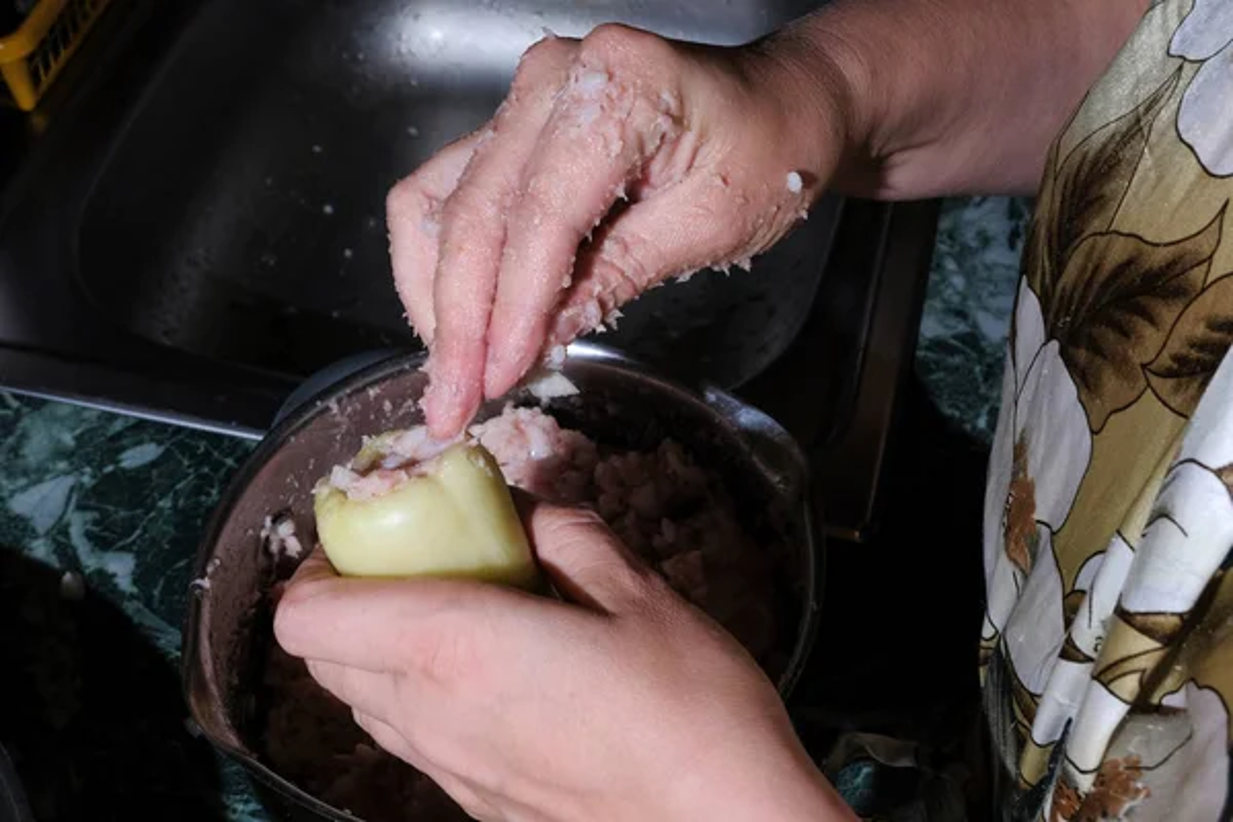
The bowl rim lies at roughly 68.6 cm from the camera.
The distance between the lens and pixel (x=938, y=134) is 69.7 cm.
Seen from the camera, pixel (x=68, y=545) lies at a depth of 74.1 cm.
